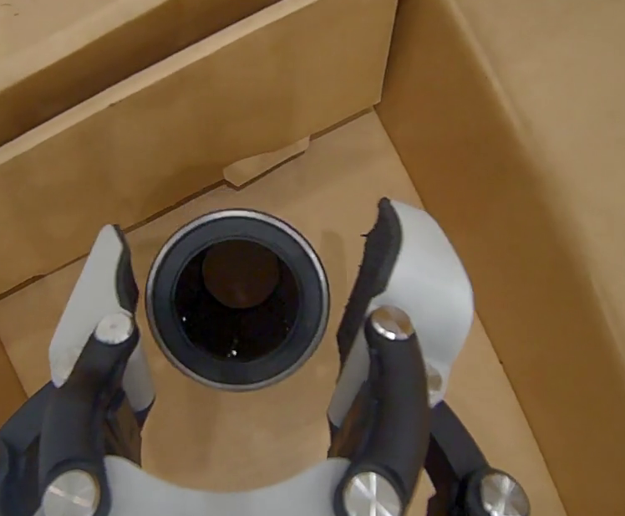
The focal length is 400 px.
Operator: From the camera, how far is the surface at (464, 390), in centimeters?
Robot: ~18.6 centimeters
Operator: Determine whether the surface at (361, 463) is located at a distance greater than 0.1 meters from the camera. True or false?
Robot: false
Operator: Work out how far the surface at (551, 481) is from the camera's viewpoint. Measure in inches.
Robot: ~7.6 inches
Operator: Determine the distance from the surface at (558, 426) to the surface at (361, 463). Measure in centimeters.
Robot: ~13.4 centimeters
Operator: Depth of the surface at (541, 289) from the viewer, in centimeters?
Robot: ~13.3 centimeters
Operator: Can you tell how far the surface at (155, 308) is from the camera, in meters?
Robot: ~0.100 meters
